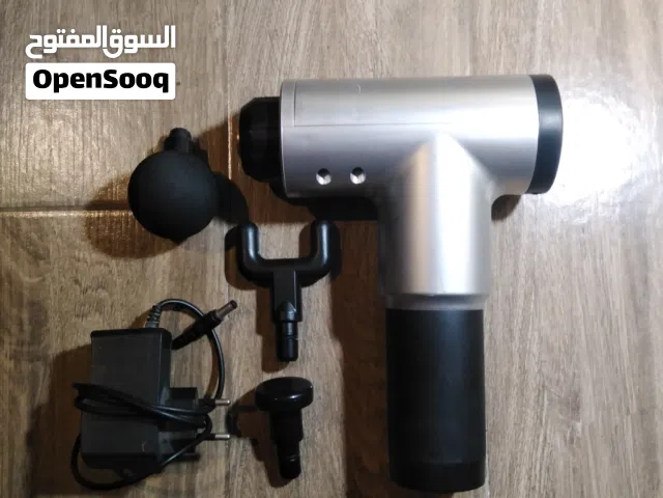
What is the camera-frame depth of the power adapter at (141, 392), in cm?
37.1
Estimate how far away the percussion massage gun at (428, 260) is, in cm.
36.4
